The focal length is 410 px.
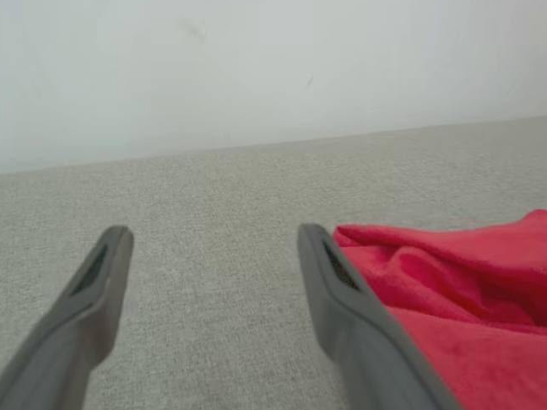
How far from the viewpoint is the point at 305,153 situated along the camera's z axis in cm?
41.3

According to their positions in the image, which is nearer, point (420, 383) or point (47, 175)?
point (420, 383)

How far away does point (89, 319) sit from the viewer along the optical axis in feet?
0.242

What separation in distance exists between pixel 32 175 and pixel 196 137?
0.267 m

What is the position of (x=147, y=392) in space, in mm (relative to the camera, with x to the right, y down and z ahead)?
(-59, 89, 189)

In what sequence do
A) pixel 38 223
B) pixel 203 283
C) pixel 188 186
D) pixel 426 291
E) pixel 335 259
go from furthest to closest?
pixel 188 186 → pixel 38 223 → pixel 203 283 → pixel 426 291 → pixel 335 259

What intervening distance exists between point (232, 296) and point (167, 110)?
385 mm

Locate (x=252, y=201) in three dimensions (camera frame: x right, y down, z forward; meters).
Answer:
(-0.016, -0.003, 0.325)

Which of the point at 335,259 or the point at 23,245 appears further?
the point at 23,245

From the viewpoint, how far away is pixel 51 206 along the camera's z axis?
0.307 meters

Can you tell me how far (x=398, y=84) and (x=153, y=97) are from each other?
372 mm

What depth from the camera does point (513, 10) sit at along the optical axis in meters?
0.666

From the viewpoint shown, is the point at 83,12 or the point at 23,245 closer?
the point at 23,245

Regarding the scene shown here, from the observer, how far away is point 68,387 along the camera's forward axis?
6.3cm

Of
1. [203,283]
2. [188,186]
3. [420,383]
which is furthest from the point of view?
[188,186]

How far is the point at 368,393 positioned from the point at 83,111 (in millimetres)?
540

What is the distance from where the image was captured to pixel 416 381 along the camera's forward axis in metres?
0.068

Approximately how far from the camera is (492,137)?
474 millimetres

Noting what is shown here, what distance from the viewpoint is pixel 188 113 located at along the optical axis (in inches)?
22.40

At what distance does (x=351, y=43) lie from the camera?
603 millimetres

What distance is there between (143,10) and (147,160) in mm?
216

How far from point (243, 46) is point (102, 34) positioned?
0.182 meters

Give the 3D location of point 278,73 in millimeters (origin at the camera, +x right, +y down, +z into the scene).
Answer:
(6, -183, 586)
